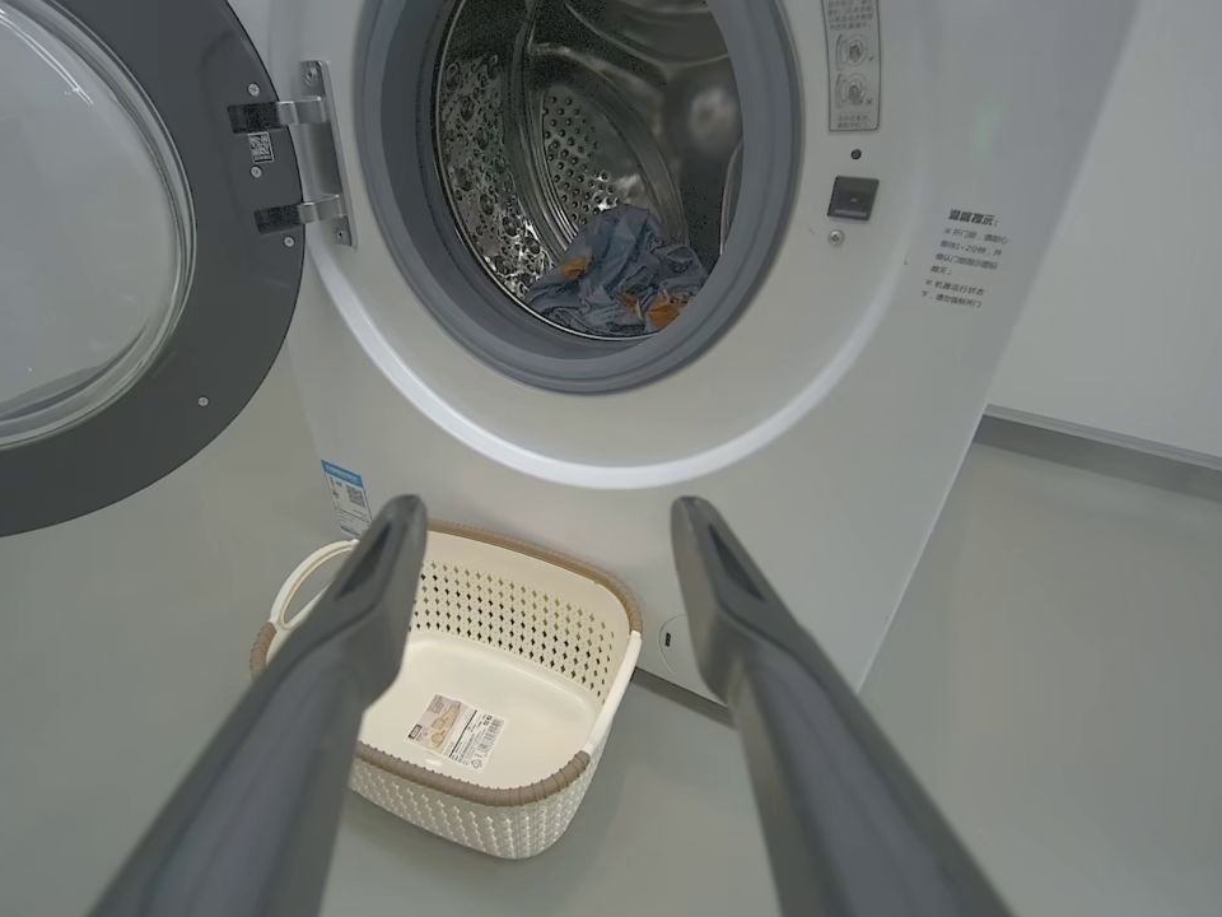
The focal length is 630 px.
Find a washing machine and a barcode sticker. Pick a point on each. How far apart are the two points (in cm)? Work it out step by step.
Washing machine: pixel (63, 199), depth ≈ 37.6 cm
Barcode sticker: pixel (458, 730), depth ≈ 57.1 cm
Difference across the image ≈ 46.7 cm
Depth difference = 57.1 − 37.6 = 19.5 cm
Total distance = √(difference across the image² + depth difference²) = √(46.7² + 19.5²) = 50.6 cm
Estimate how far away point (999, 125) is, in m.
0.267
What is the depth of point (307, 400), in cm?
65.7
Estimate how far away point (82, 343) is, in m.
0.420
